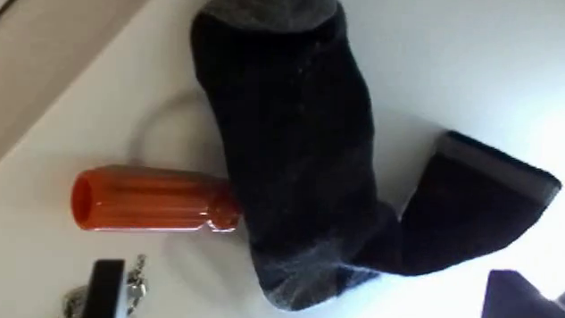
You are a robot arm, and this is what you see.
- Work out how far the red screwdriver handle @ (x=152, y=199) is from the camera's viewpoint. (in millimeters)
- The red screwdriver handle @ (x=152, y=199) sits about 301 millimeters away.
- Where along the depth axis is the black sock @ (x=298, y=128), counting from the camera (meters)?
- The camera is 0.316 meters from the black sock @ (x=298, y=128).
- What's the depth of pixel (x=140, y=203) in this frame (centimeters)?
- Maybe 29.6 centimeters.
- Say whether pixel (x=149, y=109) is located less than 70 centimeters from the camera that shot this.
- yes
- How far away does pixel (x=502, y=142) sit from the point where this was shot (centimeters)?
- Roughly 47.3 centimeters.
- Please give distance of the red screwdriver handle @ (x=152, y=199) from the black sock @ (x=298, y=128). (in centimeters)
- 7.7 centimeters or so.
